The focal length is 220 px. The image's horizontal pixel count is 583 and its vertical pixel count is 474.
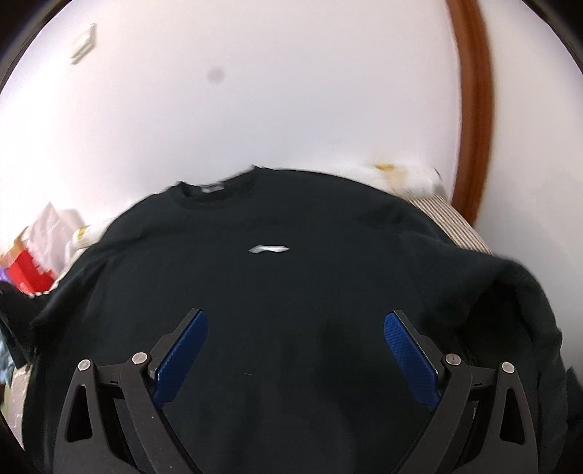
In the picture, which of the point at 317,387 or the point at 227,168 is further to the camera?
the point at 227,168

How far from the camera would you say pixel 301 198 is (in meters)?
0.310

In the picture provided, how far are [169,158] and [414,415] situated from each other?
0.531 metres

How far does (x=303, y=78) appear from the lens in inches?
12.10

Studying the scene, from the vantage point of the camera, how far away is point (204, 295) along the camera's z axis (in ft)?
0.756

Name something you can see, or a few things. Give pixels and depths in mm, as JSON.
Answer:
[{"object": "white wall", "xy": [292, 91], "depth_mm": 322}, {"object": "small silver logo", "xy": [269, 248], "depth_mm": 277}, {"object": "black sweatshirt", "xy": [277, 292], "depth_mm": 224}]

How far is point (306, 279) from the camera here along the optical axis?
23.2cm

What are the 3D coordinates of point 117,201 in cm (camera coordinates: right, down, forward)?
(-44.6, -11.6, 42.7)

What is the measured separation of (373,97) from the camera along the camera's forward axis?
31.9 centimetres

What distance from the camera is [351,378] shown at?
14.8cm

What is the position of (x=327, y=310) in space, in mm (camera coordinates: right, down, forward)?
(30, 57, 200)

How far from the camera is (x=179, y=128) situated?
34.4cm

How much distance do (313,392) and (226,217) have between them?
0.862 feet

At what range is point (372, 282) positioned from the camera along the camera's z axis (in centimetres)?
21.5

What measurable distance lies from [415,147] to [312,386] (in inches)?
17.26

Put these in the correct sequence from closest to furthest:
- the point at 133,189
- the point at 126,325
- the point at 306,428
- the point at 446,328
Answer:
the point at 306,428 → the point at 446,328 → the point at 126,325 → the point at 133,189

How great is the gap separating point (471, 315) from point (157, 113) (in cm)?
55.7

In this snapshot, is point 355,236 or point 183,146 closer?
point 355,236
